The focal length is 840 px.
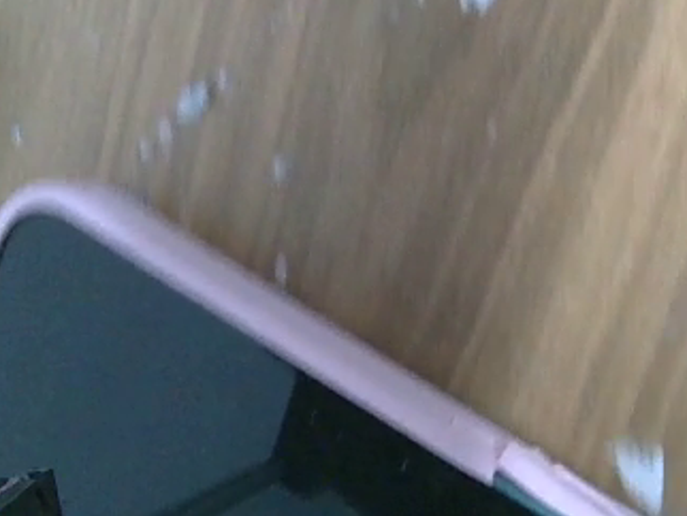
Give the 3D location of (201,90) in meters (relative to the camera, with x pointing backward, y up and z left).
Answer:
(-0.132, 0.026, 0.022)

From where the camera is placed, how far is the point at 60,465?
14.0cm

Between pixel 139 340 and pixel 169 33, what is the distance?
48 mm

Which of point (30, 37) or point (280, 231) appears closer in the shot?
point (280, 231)

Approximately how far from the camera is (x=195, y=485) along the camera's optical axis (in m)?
0.13

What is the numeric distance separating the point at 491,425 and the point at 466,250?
0.02 metres

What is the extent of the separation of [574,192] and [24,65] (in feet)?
0.32

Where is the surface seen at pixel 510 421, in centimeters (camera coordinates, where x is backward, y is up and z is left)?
(-11.3, -2.2, -2.3)

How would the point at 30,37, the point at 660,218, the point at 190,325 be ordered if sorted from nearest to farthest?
the point at 660,218 < the point at 190,325 < the point at 30,37

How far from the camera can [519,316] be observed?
0.364 ft

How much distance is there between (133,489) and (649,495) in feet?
0.25

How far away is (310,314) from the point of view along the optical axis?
0.12 meters

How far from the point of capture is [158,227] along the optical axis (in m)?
0.13

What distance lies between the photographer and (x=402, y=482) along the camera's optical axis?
112 millimetres

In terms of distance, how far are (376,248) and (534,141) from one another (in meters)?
0.03

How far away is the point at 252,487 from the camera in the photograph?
0.12 m

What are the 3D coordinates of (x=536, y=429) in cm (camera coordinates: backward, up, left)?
(-11.1, -2.3, -2.6)

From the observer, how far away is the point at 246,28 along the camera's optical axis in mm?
127

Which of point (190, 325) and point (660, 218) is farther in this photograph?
point (190, 325)

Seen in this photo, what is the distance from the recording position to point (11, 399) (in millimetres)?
143

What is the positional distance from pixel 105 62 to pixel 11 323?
45mm

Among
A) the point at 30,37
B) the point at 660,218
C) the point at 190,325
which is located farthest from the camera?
the point at 30,37

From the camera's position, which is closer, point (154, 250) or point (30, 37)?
point (154, 250)
